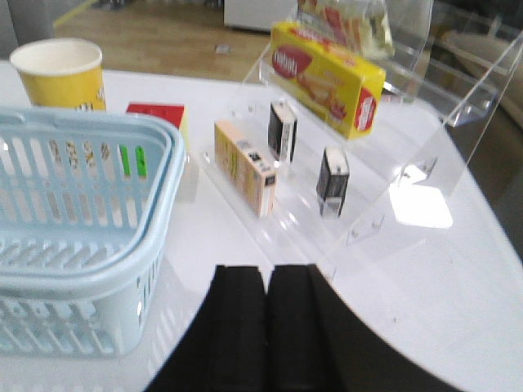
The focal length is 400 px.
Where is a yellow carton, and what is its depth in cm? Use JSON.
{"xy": [333, 81], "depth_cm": 49.0}
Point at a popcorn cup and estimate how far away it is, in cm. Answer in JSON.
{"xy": [60, 79], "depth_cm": 53.3}
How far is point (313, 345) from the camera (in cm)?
8.2
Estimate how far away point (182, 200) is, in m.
0.61
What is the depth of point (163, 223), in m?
0.33
